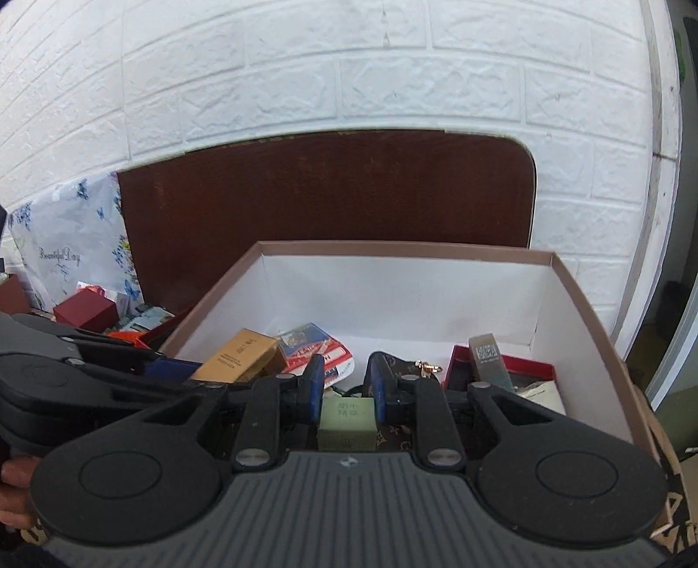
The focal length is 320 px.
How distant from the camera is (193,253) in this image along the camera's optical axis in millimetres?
364

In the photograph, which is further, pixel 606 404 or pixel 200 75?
pixel 200 75

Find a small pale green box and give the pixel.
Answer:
(346, 421)

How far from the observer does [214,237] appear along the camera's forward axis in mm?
348

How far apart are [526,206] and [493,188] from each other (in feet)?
0.13

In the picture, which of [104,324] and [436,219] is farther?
[104,324]

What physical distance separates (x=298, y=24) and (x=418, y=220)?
0.815 feet

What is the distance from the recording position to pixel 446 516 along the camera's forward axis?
4.0 cm

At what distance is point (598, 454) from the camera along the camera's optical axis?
0.05m

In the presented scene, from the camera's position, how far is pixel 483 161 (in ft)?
0.87

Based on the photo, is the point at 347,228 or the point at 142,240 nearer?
the point at 347,228

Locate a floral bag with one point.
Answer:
(66, 257)

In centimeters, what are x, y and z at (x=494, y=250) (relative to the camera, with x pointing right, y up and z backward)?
(13.5, 3.2, -28.1)

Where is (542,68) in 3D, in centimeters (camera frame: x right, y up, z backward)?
(20.6, 23.0, -24.4)

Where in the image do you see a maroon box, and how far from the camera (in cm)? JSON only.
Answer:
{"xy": [84, 314], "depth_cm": 30.1}

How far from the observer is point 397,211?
11.86 inches

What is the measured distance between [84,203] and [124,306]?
17.2cm

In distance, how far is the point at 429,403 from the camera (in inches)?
3.10

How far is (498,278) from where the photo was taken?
29.1 centimetres

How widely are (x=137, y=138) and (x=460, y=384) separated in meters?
0.48
